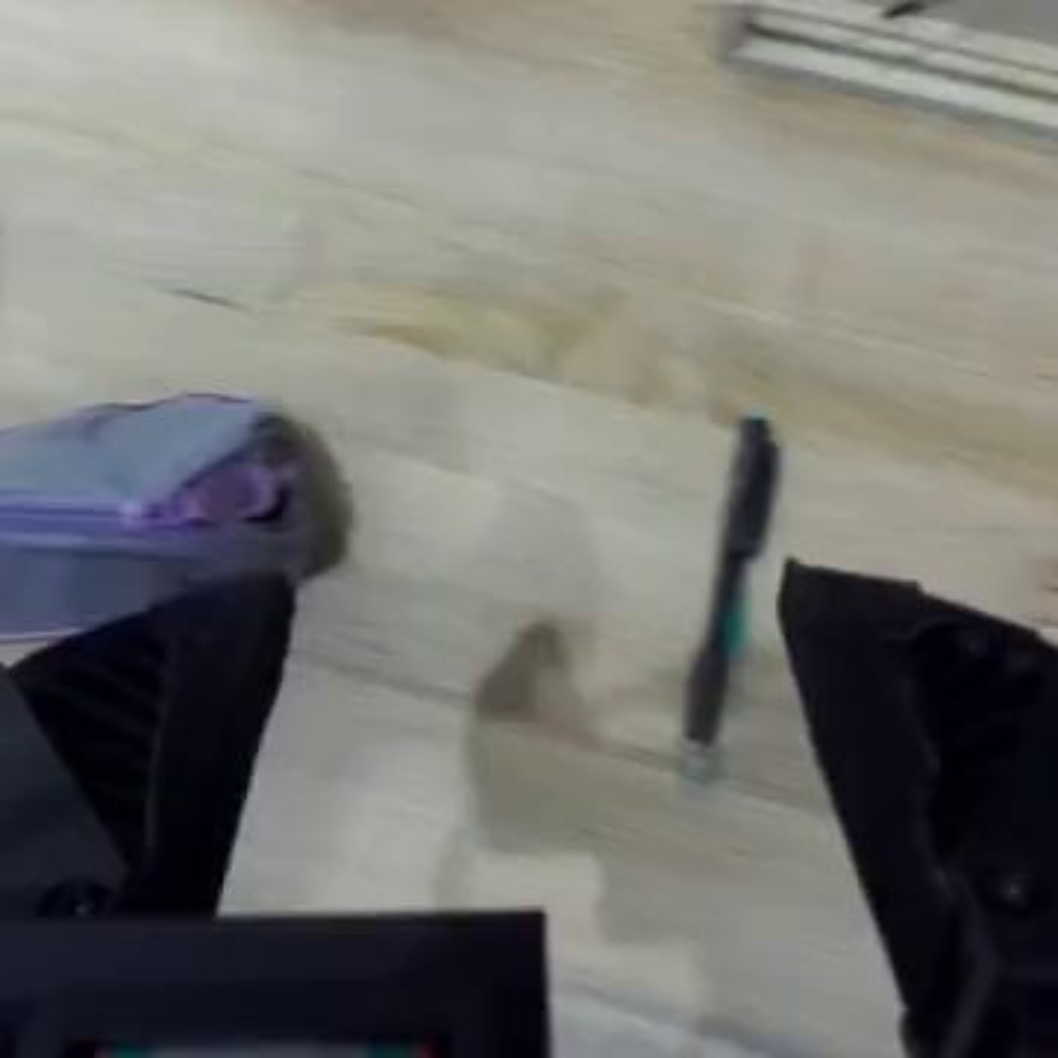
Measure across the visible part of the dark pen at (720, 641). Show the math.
True size: about 14.3 cm
Opposite edges: (693, 779), (765, 419)
Apparent size = sqrt((765 - 693)^2 + (779 - 419)^2) = 367 px
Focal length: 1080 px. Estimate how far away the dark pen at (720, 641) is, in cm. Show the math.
Depth = focal length * true size / apparent size = 1080 * 14.3 / 367 = 42.1 cm
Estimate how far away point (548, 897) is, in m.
0.406
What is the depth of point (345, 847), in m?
0.415
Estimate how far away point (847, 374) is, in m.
0.432
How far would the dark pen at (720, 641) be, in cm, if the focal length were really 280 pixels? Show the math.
Depth = focal length * true size / apparent size = 280 * 14.3 / 367 = 10.9 cm
